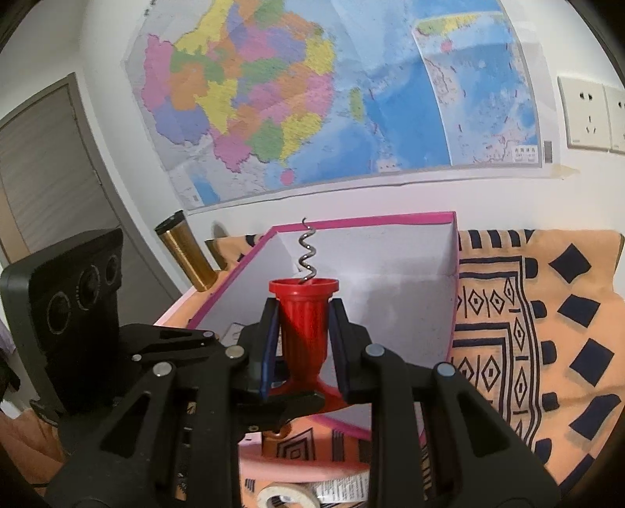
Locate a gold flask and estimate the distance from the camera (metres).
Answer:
(188, 254), 0.519 metres

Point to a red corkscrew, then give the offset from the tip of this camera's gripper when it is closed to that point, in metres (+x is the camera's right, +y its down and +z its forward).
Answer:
(305, 324), offset (0.000, 0.001, -0.020)

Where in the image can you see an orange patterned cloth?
(527, 332)

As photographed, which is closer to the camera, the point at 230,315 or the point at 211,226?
the point at 230,315

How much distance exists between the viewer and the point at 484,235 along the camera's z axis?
24.6 centimetres

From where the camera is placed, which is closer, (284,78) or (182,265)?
(284,78)

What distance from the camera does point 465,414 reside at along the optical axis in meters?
0.046

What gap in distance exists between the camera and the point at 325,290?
0.111 metres

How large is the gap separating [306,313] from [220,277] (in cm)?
52.2

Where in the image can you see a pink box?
(391, 266)

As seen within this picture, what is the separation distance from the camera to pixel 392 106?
24.8cm

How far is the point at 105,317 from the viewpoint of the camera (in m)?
0.094

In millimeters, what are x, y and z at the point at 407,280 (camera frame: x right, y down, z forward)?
(151, 51, 322)

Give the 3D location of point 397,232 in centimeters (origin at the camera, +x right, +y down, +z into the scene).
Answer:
(12.1, -1.6, 29.2)

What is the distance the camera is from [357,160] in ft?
1.065

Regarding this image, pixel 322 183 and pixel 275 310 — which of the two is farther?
pixel 322 183

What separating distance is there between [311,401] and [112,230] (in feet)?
0.455

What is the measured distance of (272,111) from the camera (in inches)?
13.67

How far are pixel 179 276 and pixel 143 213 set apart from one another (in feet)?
1.556

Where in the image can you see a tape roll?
(289,492)

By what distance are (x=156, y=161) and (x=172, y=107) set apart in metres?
0.282

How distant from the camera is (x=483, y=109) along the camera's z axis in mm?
182
